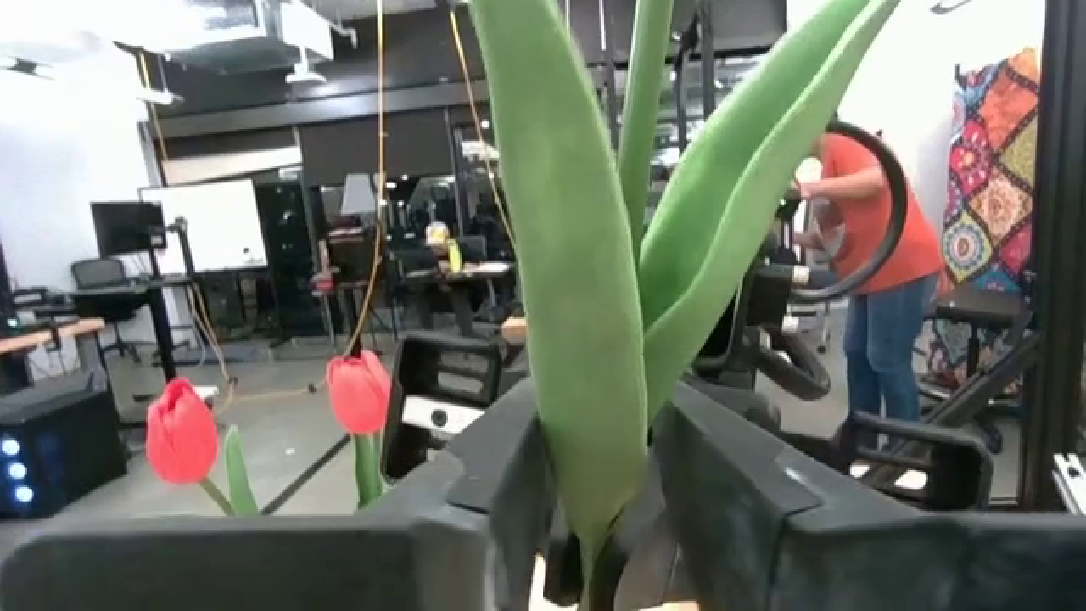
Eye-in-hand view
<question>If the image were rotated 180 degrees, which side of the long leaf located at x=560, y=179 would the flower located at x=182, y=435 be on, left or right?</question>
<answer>right</answer>
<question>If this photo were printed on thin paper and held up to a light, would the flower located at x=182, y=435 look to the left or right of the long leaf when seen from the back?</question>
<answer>right</answer>
